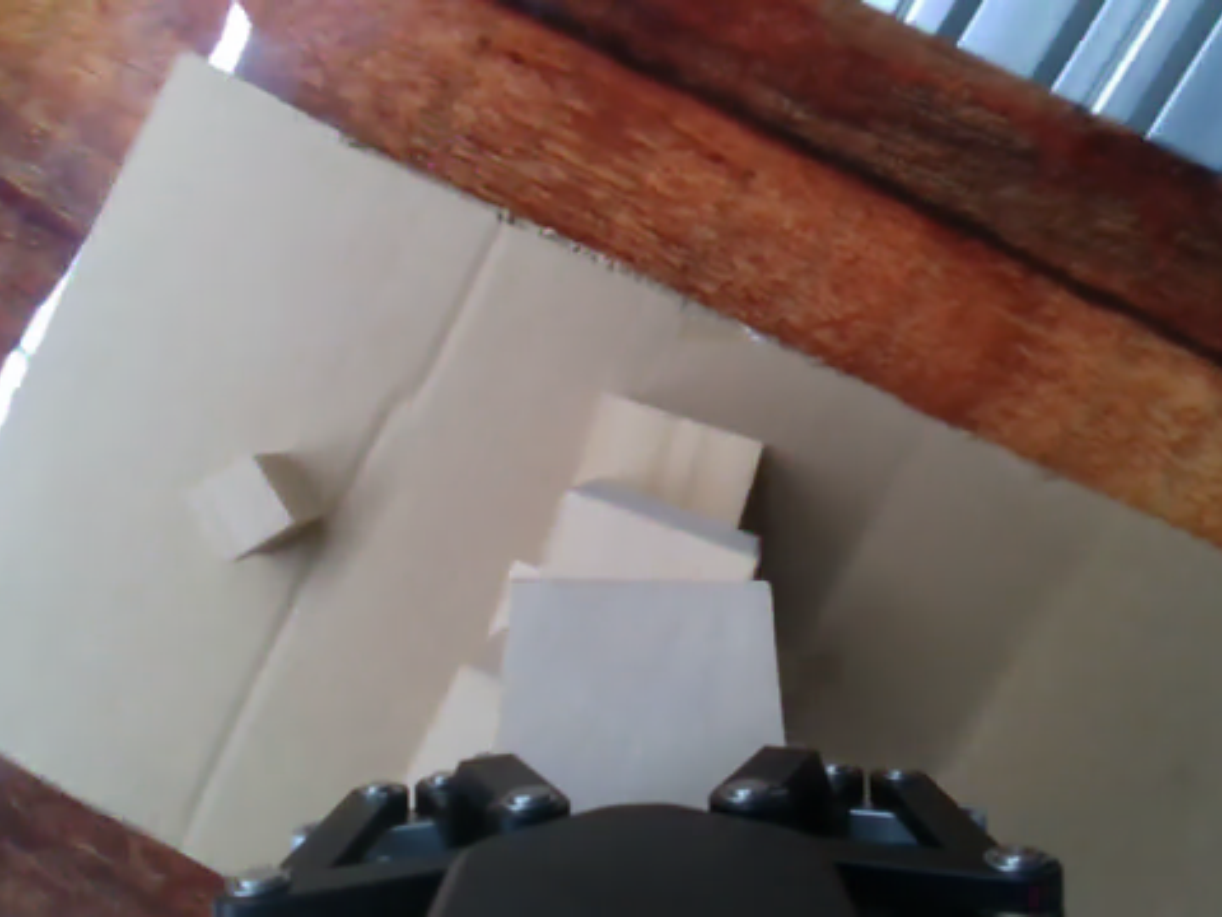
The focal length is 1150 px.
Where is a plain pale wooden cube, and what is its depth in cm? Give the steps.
Location: (253, 500)
Edge pixels: (206, 534), (304, 475)
Size in pixels = sqrt((304 - 206)**2 + (534 - 475)**2) = 114 px
Physical size ~ 4.2 cm
Distance from the camera = focal length * physical size / size in pixels = 1150 * 4.2 / 114 = 42.4 cm
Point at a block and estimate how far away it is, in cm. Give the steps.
Location: (683, 459)
Edge pixels: (590, 437), (750, 488)
Size in pixels = sqrt((750 - 590)**2 + (488 - 437)**2) = 168 px
Physical size ~ 5.7 cm
Distance from the camera = focal length * physical size / size in pixels = 1150 * 5.7 / 168 = 39.0 cm
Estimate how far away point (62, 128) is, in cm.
47.7
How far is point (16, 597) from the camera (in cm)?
47.1
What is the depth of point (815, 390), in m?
0.447
